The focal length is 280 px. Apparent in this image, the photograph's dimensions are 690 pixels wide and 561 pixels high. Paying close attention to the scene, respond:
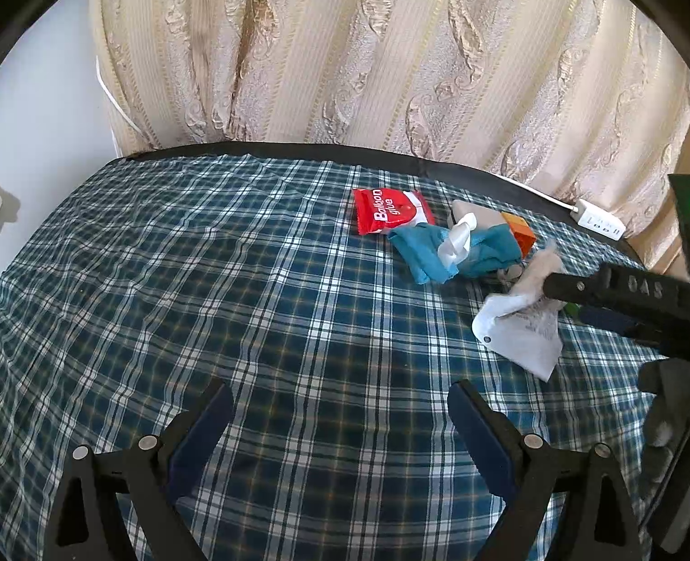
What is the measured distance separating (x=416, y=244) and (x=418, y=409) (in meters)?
0.11

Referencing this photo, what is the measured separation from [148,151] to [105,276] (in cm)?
32.8

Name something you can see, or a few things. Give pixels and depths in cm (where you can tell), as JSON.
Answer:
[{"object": "plaid cloth", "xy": [204, 302], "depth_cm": 17.5}, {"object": "white power strip", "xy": [599, 221]}, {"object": "beige curtain", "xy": [386, 66], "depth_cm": 29.4}]

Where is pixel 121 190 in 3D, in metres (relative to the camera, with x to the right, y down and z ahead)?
(-0.305, -0.132, 0.280)

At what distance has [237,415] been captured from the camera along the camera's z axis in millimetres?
127

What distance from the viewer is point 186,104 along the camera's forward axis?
1.020 ft

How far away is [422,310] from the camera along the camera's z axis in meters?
0.19

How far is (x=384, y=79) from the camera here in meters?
0.31

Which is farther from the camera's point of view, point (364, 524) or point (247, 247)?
point (247, 247)

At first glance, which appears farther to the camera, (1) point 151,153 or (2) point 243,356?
(1) point 151,153

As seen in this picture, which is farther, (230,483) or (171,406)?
(171,406)

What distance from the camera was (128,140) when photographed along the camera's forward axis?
33.8cm

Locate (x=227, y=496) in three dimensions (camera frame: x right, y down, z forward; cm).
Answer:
(-5.7, 10.3, 9.6)

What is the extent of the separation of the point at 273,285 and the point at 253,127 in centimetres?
31.7

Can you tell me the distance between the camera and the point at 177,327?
0.16 metres

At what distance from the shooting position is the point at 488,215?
249 mm

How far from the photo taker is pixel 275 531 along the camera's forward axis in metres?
0.09

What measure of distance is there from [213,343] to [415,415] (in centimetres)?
12.6
